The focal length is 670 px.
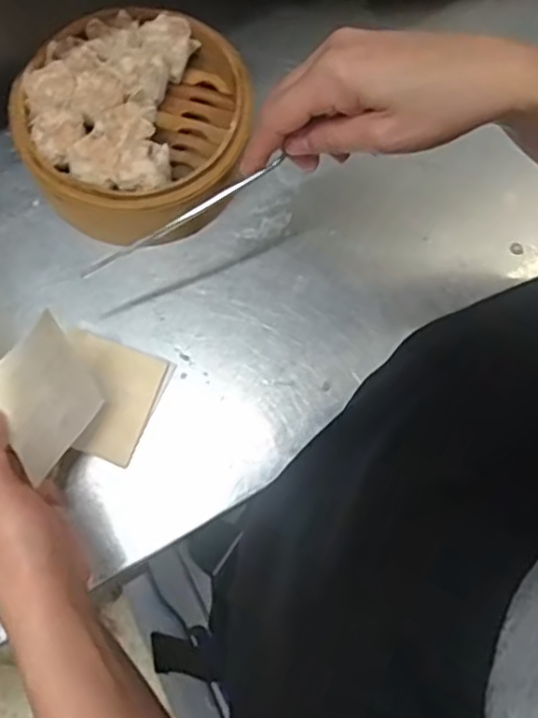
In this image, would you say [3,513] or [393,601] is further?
[3,513]

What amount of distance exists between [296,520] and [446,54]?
21.3 centimetres

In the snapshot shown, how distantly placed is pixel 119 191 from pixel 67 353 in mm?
109

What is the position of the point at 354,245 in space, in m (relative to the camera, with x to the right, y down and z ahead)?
(0.064, -0.086, 0.496)

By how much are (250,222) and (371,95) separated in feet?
0.69

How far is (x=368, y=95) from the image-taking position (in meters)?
0.29

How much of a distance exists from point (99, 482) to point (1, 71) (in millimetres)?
405

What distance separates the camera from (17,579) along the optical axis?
12.83 inches

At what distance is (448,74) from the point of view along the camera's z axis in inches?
11.43

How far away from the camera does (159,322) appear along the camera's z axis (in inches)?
18.54

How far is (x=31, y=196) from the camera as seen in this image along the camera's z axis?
481 millimetres

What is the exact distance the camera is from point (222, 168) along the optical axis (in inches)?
16.89

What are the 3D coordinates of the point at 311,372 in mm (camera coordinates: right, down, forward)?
(29, 7, 473)

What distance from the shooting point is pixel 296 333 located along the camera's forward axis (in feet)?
1.57

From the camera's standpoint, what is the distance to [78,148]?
1.397ft

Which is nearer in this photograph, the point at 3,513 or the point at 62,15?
the point at 3,513

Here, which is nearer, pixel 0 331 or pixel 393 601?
pixel 393 601

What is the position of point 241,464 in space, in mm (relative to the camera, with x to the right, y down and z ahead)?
(-19, 67, 456)

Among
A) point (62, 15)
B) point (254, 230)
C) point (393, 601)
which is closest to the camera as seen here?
point (393, 601)

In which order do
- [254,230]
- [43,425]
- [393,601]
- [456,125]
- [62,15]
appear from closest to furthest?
[393,601] → [456,125] → [43,425] → [254,230] → [62,15]

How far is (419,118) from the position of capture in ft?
0.98

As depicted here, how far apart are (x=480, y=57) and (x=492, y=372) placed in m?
0.14

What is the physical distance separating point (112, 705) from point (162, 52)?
0.39 metres
